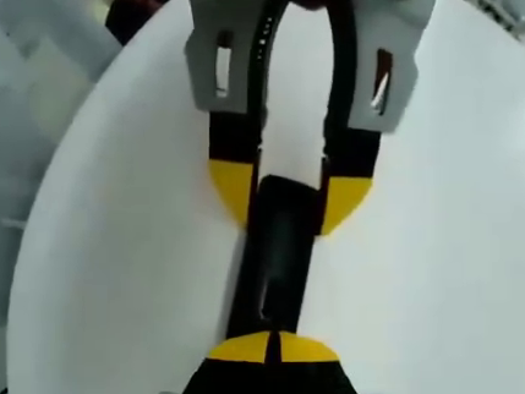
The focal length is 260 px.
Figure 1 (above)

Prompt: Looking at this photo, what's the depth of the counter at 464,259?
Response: 15.1 cm

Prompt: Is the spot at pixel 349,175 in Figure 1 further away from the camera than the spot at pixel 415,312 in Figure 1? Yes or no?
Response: No

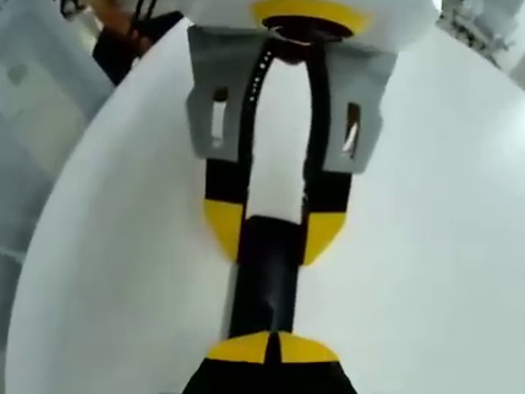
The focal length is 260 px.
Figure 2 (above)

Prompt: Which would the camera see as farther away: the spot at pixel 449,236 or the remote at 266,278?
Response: The spot at pixel 449,236

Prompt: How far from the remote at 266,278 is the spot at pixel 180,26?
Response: 34.5 cm

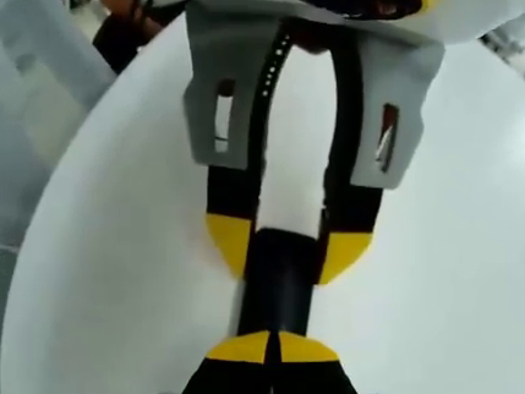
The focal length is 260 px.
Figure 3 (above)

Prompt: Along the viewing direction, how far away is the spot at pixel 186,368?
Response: 12.3 cm

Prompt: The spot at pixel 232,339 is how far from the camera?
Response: 9.4 cm

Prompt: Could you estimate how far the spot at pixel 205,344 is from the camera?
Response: 13.0 cm

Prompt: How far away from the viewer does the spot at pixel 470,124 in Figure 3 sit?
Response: 22.7 cm

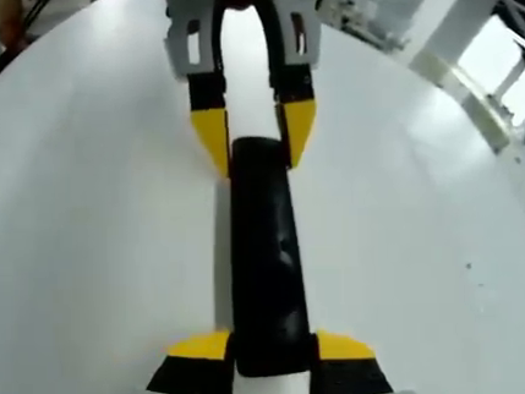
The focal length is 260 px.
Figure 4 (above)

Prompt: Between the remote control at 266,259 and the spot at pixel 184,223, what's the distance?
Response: 6.3 cm

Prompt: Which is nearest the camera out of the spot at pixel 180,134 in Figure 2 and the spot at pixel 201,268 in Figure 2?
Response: The spot at pixel 201,268 in Figure 2

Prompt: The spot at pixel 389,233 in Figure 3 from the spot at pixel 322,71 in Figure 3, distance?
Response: 16.4 cm

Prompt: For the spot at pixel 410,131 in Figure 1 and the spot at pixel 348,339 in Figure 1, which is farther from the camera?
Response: The spot at pixel 410,131 in Figure 1

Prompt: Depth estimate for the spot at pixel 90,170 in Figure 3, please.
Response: 16.9 cm

